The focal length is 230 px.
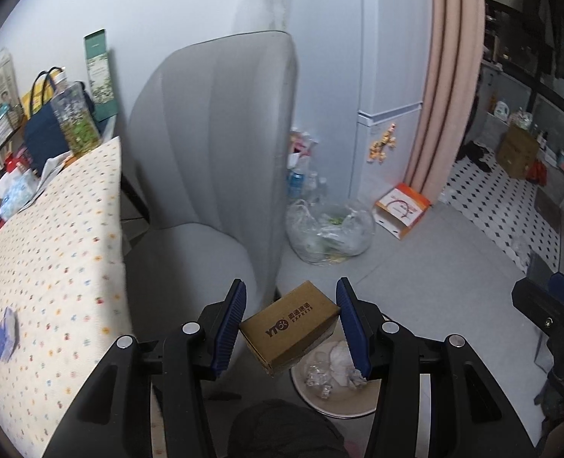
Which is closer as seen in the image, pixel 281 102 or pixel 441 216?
pixel 281 102

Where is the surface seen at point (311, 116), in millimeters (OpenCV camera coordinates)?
(124, -492, 932)

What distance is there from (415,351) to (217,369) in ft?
0.219

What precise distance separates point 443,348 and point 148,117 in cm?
62.9

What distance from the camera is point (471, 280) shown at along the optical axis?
0.847 m

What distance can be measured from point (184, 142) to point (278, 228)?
0.315 meters

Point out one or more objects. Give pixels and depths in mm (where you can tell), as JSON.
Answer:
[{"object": "dotted cloth", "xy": [54, 248]}, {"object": "beige round bin", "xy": [328, 411], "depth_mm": 332}, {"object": "grey upholstered chair", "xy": [214, 153], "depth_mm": 457}, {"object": "small brown cardboard box", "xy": [290, 329], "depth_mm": 102}]

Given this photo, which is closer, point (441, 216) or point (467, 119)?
point (467, 119)

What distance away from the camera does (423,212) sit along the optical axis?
3.475 ft

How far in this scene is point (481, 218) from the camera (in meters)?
1.083

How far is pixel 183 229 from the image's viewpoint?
0.613 m

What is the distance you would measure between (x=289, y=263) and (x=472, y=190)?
1427 millimetres

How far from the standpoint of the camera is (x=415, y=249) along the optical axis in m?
1.007

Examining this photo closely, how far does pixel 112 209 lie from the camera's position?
26.9 centimetres

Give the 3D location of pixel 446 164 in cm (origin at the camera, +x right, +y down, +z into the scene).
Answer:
(81.2, -31.5, 91.2)

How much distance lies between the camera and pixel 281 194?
0.329 metres

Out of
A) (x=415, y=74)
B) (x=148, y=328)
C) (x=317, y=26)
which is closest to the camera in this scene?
(x=148, y=328)

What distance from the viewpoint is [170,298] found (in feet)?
1.561
